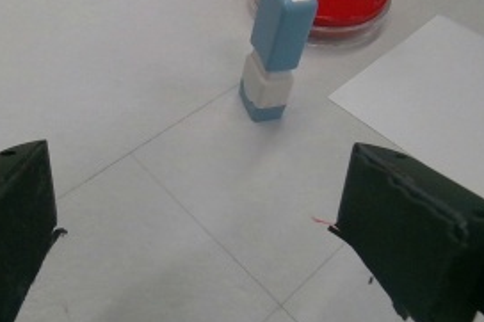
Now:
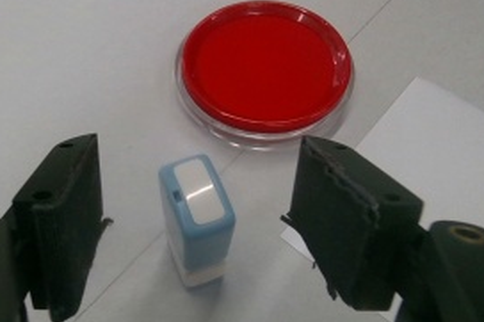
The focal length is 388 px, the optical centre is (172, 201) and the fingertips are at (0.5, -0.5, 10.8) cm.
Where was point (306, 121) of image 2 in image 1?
[354, 20]
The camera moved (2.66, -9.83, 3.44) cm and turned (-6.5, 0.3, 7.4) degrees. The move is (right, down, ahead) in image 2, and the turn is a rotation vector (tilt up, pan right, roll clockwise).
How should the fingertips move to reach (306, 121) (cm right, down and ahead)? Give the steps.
In image 1: (354, 20)
Lens distortion: small
With the camera's turn undone = (354, 20) rotated by (6.5, -0.3, -7.4) degrees = (334, -60)
Shift in y = -60 - 121 = -181 px
Pixels from centre = -60 - 201 = -261 px
Depth = (focal length * move down - pixels from centre * move ahead) / shift = (388 * (-9.83) - (-261) * 3.44) / (-181) = (-3814.04 - (-897.84)) / (-181) = -2916.2 / (-181) = 16.1 cm
Right of the camera = (x - centre x) * depth / focal length = (306 - 172) * 16.1 / 388 = 5.6 cm
Down from the camera = (y - centre y) * depth / focal length = (121 - 201) * 16.1 / 388 = -3.3 cm
Offset = (right, down, depth) - fingertips = (5.6, -3.3, 16.1) - (0.5, -0.5, 10.8) = (5.1, -2.8, 5.3) cm
Would closing now pinch that exact spot? no
